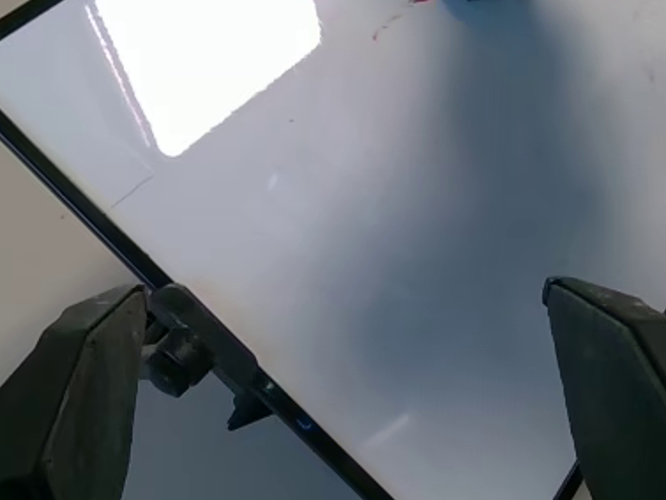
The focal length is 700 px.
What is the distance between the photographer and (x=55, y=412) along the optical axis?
0.255 ft

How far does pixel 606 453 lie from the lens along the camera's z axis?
3.69 inches

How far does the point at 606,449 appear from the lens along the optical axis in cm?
9.4

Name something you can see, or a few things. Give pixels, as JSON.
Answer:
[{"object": "small knob", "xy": [174, 364]}]

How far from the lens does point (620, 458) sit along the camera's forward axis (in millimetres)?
90

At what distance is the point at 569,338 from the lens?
0.354 ft

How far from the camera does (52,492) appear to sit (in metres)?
0.07

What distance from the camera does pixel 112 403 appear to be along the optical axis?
0.312ft
